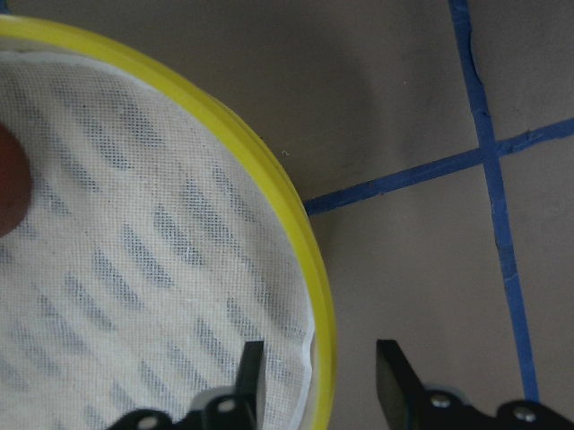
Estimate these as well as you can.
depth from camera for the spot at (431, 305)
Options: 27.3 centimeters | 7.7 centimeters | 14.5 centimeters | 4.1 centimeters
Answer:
27.3 centimeters
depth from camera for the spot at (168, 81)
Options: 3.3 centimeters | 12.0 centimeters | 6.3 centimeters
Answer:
12.0 centimeters
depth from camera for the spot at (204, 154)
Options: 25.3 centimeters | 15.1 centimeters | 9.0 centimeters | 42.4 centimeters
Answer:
15.1 centimeters
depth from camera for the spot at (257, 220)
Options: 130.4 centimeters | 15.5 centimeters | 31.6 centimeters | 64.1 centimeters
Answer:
15.5 centimeters
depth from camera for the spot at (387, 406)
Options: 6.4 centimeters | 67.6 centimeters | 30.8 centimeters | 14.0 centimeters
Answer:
14.0 centimeters
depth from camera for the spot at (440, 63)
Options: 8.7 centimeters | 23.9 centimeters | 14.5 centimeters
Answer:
23.9 centimeters
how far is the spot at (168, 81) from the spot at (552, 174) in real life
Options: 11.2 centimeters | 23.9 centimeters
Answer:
23.9 centimeters
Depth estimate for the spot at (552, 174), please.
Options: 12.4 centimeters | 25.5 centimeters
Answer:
25.5 centimeters
